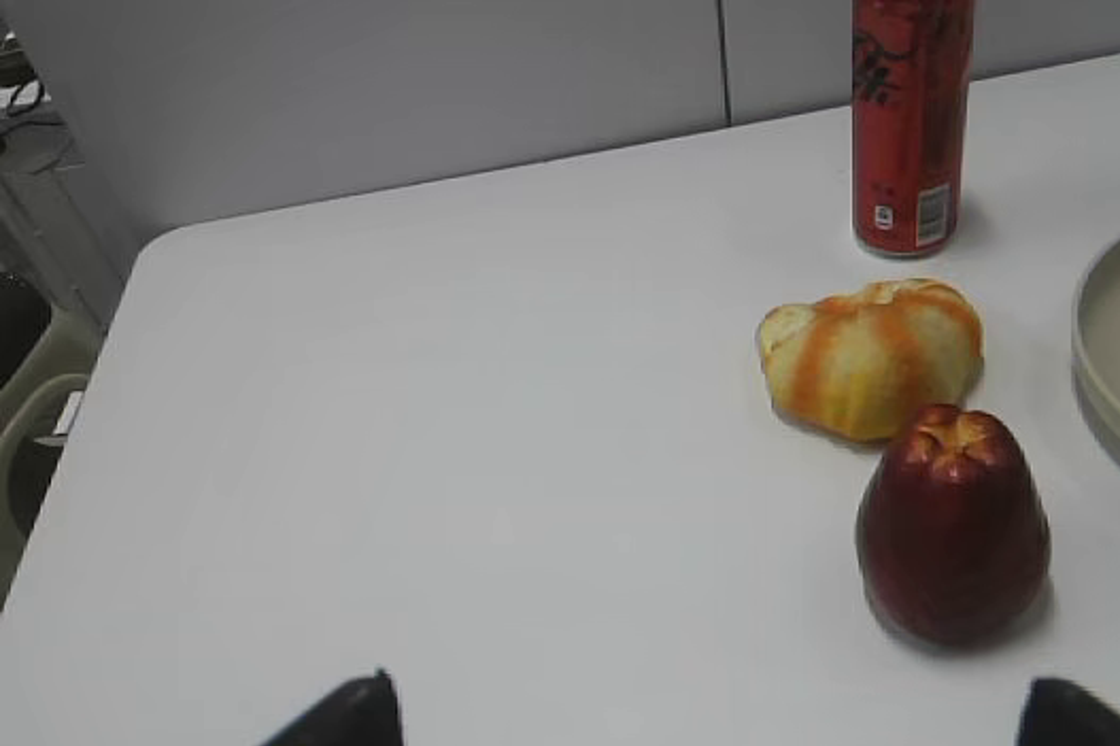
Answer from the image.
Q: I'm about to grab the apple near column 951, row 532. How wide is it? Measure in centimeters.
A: Around 6.4 centimeters
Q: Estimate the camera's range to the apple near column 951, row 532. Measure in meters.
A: Around 0.346 meters
